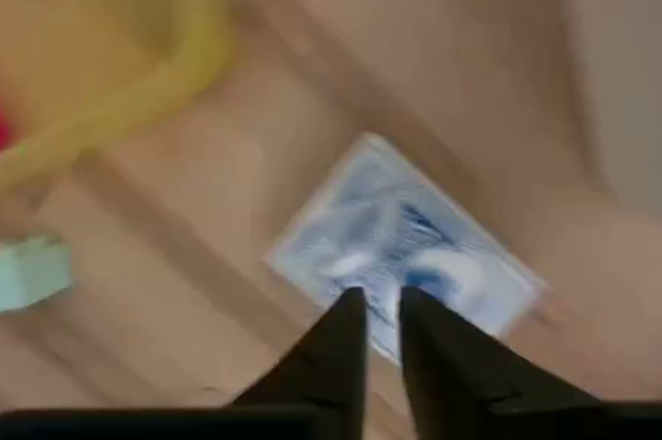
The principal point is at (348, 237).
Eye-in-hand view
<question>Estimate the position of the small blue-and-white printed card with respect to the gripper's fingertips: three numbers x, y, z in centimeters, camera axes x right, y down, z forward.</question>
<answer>(1.4, -1.1, 9.7)</answer>
